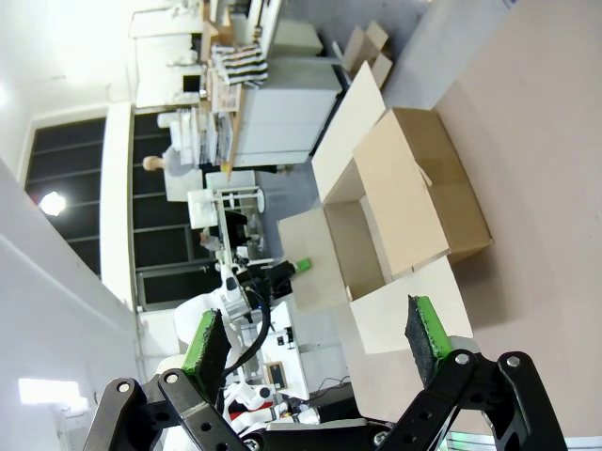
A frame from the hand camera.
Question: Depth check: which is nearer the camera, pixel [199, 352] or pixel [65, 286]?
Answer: Pixel [199, 352], by the look of it.

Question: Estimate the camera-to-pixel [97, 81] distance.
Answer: 4.36 m from the camera.

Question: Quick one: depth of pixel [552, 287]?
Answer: The depth is 0.38 m.

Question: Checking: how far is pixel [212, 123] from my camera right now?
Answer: Roughly 2.73 m from the viewpoint.

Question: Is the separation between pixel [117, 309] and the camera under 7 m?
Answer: yes

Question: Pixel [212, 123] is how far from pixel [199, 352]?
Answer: The distance is about 2.88 m.

